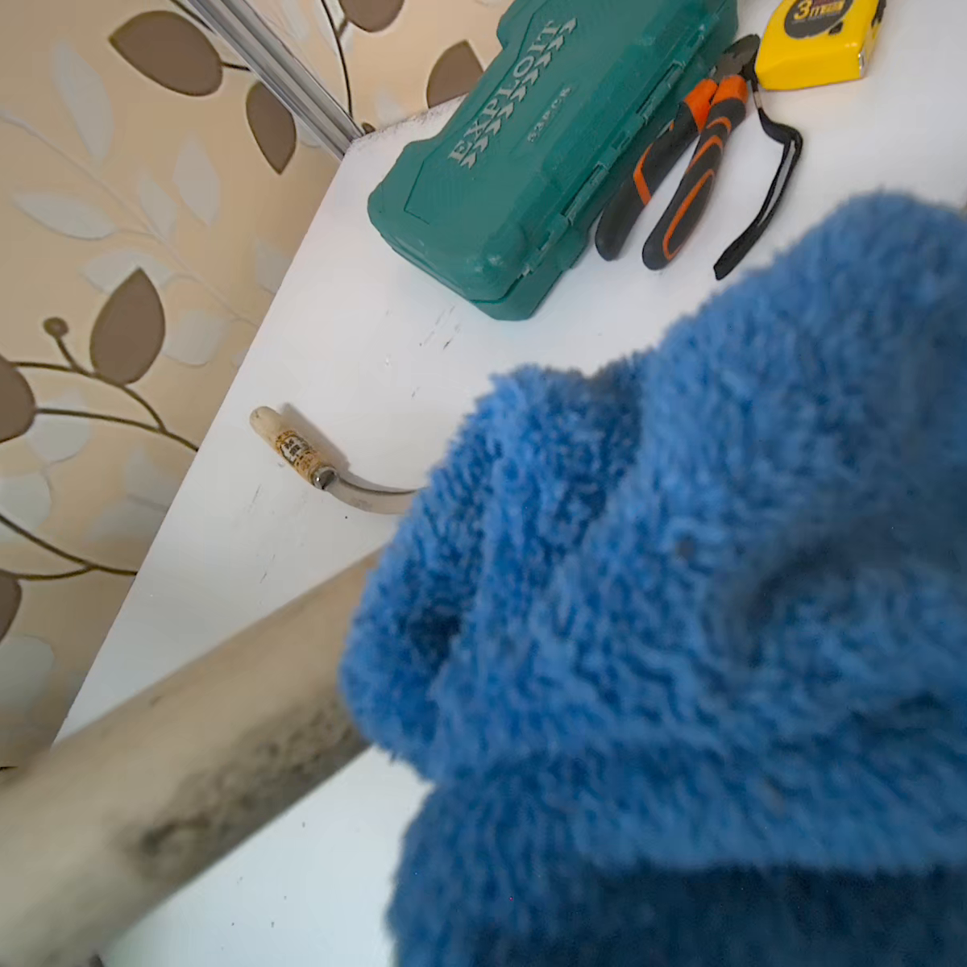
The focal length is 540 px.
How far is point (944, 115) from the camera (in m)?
0.261
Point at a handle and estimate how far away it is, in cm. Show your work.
Location: (677, 223)
Opposite edges: (655, 269), (744, 79)
Size in the image = √((744 − 655)² + (269 − 79)²) = 210 px
Actual size ≈ 12.1 cm
Depth = focal length × actual size ÷ size in the image = 540 × 12.1 ÷ 210 = 31.1 cm
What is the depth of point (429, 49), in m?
0.545
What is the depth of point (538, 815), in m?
0.060
